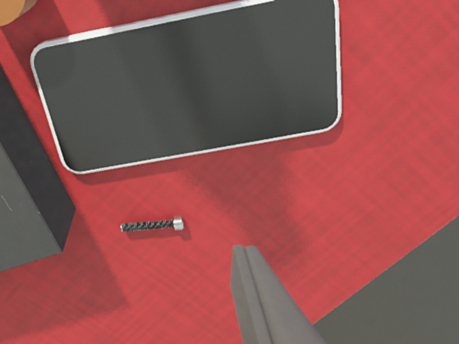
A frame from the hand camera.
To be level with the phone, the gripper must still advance 18.8 centimeters.
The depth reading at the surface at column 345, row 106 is 28.2 centimeters.
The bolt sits 22.1 centimeters from the gripper's fingertips.
